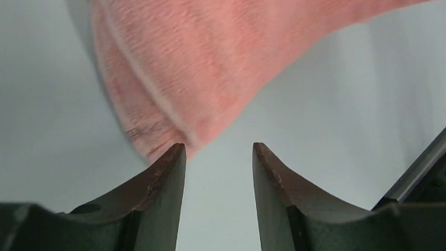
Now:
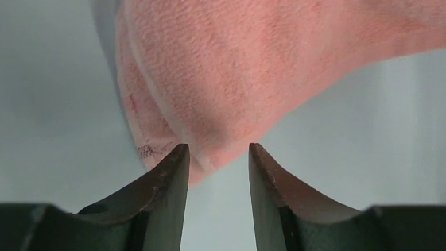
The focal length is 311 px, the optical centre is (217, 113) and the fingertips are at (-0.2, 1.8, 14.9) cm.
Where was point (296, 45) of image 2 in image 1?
[264, 15]
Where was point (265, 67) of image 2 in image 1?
[239, 38]
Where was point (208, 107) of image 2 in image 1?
[192, 81]
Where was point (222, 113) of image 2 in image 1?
[205, 86]
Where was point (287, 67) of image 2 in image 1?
[259, 37]
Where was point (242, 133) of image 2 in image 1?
[225, 105]
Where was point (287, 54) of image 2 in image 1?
[257, 24]
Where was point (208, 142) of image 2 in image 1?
[194, 116]
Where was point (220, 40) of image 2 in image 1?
[197, 12]
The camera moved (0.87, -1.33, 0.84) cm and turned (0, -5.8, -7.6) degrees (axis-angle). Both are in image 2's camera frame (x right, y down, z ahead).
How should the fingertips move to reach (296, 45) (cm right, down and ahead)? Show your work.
Match in image 1: (264, 15)
Lens distortion: small
With the camera's turn undone = (264, 15) rotated by (0, 5.8, 7.6) degrees = (310, 22)
Disparity in y = 22 - 45 = -23 px
Pixels from centre = 22 - 113 = -91 px
Depth = (focal length · move down - pixels from centre · move ahead) / disparity = (311 · (-1.33) - (-91) · 0.84) / (-23) = (-413.63 - (-76.44)) / (-23) = -337.19 / (-23) = 14.7 cm
Right of the camera = (x - centre x) · depth / focal length = (296 - 217) · 14.7 / 311 = 3.7 cm
Down from the camera = (y - centre y) · depth / focal length = (45 - 113) · 14.7 / 311 = -3.2 cm
Offset = (right, down, depth) - fingertips = (3.7, -3.2, 14.7) - (-0.2, 1.8, 14.9) = (3.9, -5.0, -0.2) cm
Would closing now pinch that exact spot? no
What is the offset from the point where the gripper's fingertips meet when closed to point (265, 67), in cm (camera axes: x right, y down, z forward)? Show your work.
Match in image 1: (239, 38)
Lens distortion: small
With the camera's turn undone = (239, 38) rotated by (0, 5.8, 7.6) degrees = (281, 43)
Disparity in y = 43 - 67 = -24 px
Pixels from centre = 43 - 113 = -70 px
Depth = (focal length · move down - pixels from centre · move ahead) / disparity = (311 · (-1.33) - (-70) · 0.84) / (-24) = (-413.63 - (-58.8)) / (-24) = -354.83 / (-24) = 14.8 cm
Right of the camera = (x - centre x) · depth / focal length = (265 - 217) · 14.8 / 311 = 2.3 cm
Down from the camera = (y - centre y) · depth / focal length = (67 - 113) · 14.8 / 311 = -2.2 cm
Offset = (right, down, depth) - fingertips = (2.3, -2.2, 14.8) - (-0.2, 1.8, 14.9) = (2.5, -4.0, -0.1) cm
Would closing now pinch that exact spot? no
